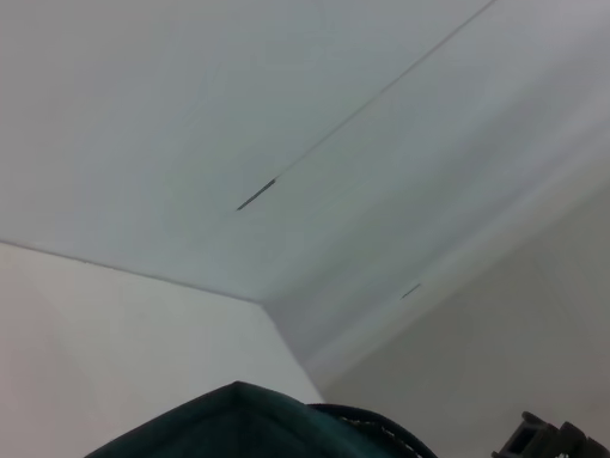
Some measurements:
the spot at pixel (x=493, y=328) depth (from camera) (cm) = 159.1
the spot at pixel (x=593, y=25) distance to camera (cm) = 76.4
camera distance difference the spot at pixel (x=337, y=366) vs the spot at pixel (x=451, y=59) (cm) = 90.5
